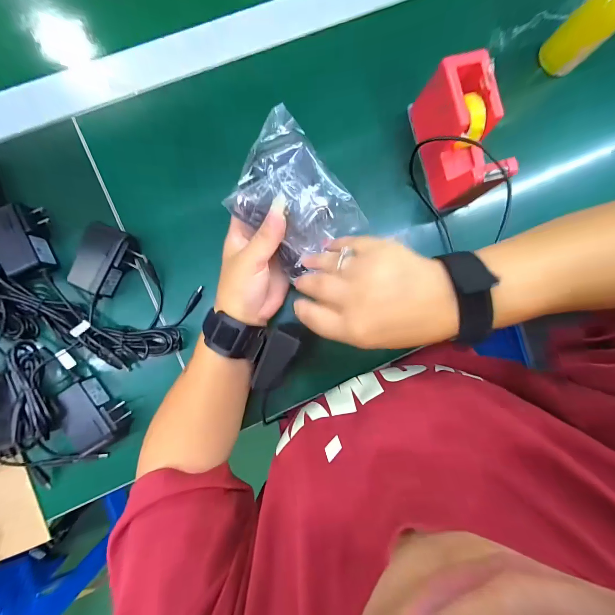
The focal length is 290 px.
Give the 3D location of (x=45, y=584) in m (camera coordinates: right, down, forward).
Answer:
(-0.601, 0.634, 0.666)

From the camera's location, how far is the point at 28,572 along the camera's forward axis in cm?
64.0

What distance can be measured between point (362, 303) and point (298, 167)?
0.399ft

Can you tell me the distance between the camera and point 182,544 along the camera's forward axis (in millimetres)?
197

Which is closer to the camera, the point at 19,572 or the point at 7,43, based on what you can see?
the point at 7,43

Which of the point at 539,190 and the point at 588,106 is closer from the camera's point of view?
the point at 588,106

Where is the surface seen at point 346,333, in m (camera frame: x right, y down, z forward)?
(0.026, 0.017, 0.193)

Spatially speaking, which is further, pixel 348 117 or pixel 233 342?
pixel 348 117

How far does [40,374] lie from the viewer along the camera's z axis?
11.50 inches

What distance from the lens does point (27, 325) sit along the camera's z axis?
0.311m

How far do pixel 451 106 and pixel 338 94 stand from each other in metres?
0.135

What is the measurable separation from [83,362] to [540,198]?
1897mm

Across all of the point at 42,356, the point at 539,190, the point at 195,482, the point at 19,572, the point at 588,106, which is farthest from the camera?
the point at 539,190

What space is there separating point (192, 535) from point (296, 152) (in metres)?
0.288

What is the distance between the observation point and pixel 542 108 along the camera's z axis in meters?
1.280

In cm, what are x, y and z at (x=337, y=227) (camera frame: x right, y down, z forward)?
(2.8, -7.4, 26.7)

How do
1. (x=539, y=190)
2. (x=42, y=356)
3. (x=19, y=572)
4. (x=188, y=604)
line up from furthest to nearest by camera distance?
(x=539, y=190) → (x=19, y=572) → (x=42, y=356) → (x=188, y=604)

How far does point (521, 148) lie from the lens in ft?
4.711

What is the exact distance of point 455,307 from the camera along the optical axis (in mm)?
196

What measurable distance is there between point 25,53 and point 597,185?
5.754 ft

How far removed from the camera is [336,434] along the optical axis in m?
0.248

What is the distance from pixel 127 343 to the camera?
30.7cm

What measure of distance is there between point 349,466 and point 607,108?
157.1 centimetres
